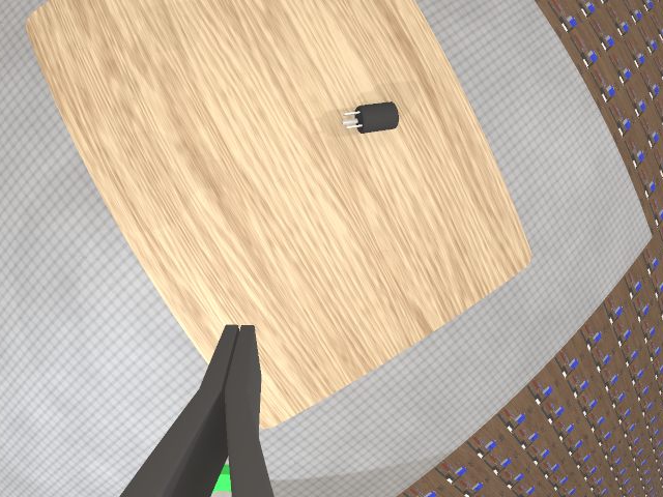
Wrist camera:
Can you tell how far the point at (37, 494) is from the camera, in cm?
It's about 38.3 centimeters away.
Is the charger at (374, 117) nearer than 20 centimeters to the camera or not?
No.
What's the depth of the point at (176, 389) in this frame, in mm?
Maybe 399 millimeters.
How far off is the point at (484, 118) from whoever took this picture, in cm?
41.6 centimeters.
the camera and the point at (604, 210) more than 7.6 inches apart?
Yes.
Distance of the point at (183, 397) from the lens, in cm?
Estimated at 40.1 centimeters.
